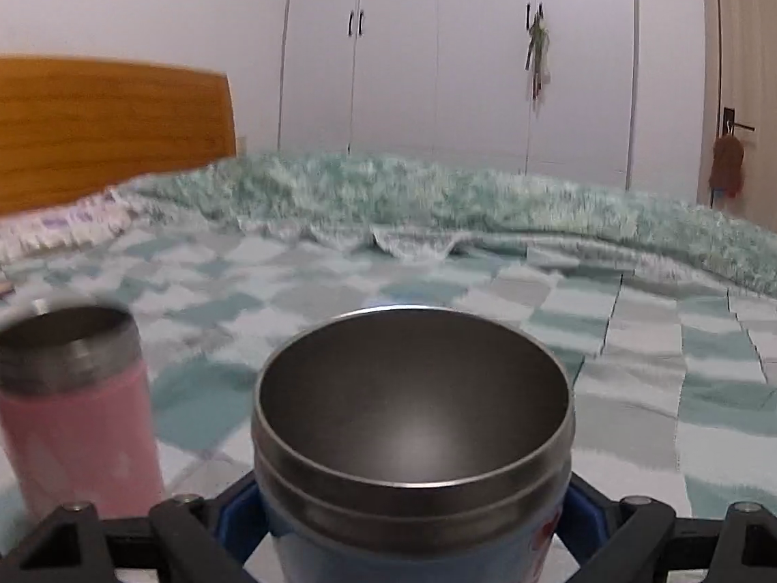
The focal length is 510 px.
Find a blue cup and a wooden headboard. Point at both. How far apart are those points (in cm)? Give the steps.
Blue cup: at (387, 508), depth ≈ 9.4 cm
Wooden headboard: at (27, 128), depth ≈ 107.7 cm
Difference in the image plane ≈ 134.7 cm
Depth difference = 107.7 - 9.4 = 98.3 cm
Distance = sqrt(difference in the image plane^2 + depth difference^2) = sqrt(134.7^2 + 98.3^2) = 166.8 cm
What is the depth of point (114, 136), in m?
1.41
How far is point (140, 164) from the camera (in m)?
1.54
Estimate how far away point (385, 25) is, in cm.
202.0
